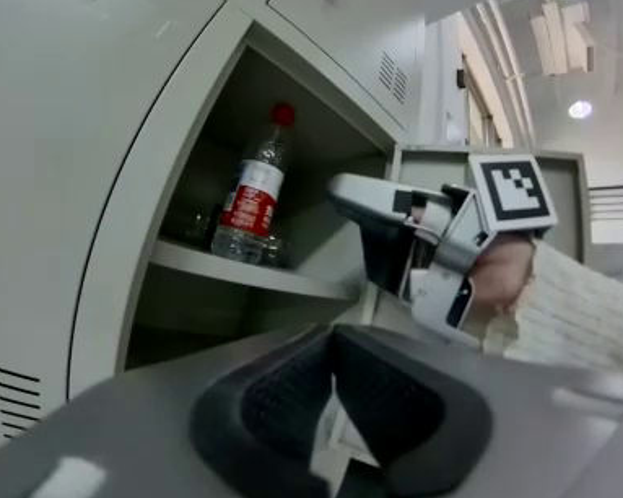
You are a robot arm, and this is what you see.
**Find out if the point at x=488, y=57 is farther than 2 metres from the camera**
Yes.

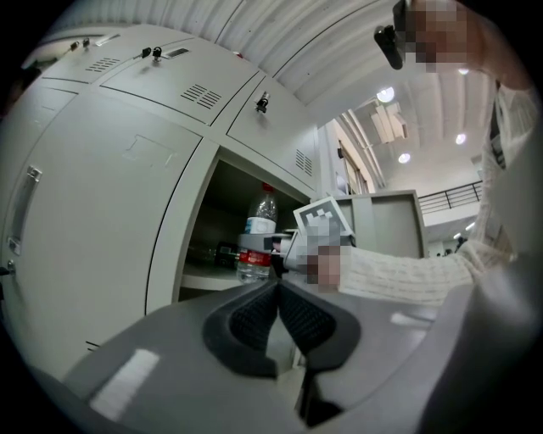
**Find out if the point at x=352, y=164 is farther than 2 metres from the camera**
Yes.

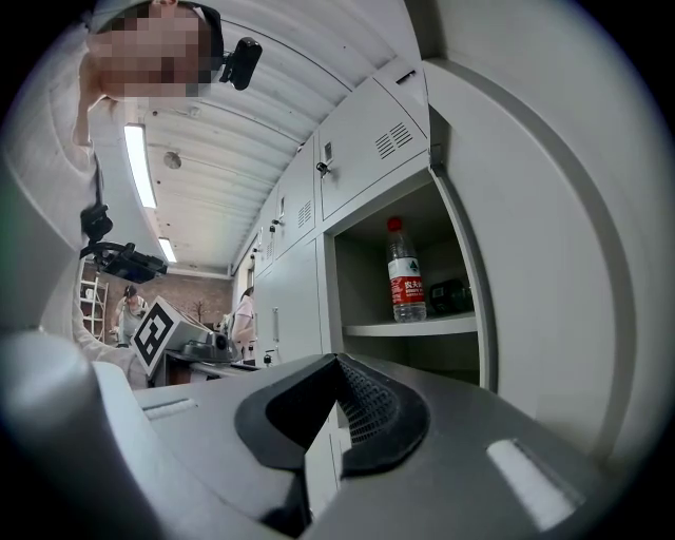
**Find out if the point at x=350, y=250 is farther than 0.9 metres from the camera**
No.

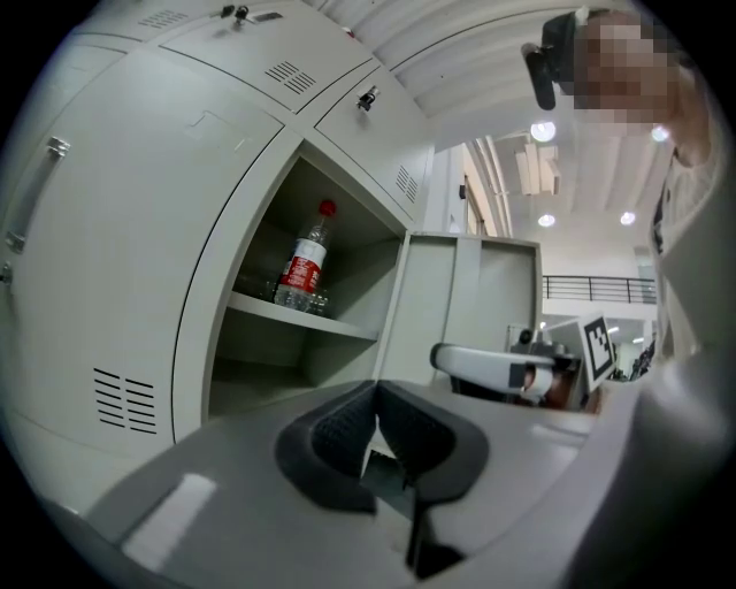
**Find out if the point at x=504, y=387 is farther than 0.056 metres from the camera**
Yes.

